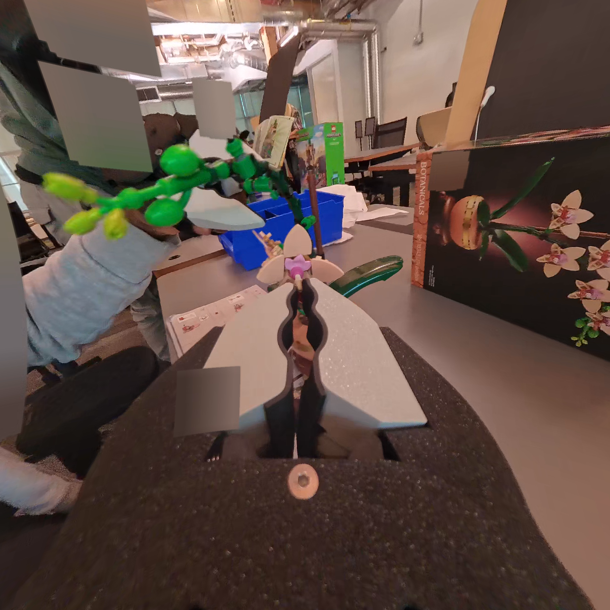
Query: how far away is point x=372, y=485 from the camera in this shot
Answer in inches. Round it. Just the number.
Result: 2
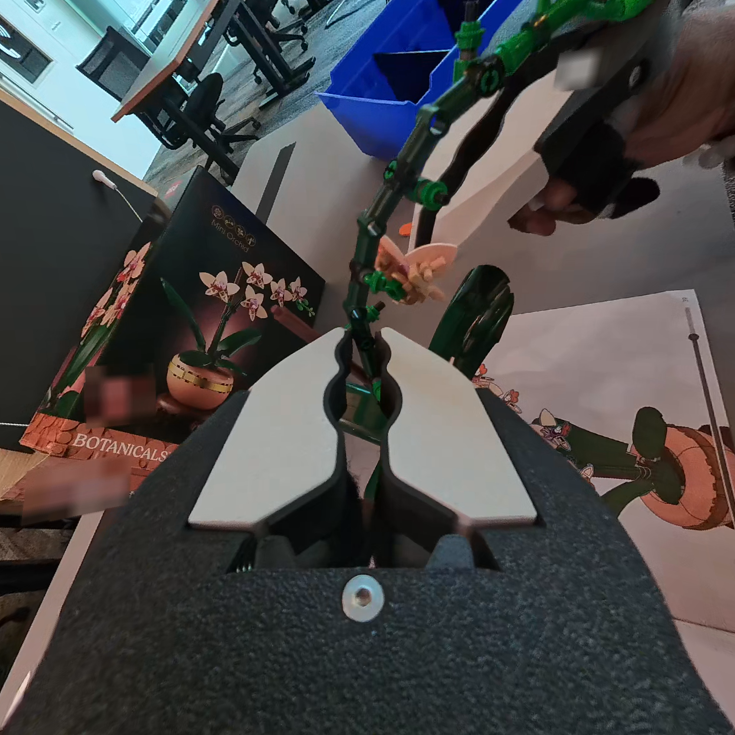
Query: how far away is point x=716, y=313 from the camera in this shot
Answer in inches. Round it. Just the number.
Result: 9
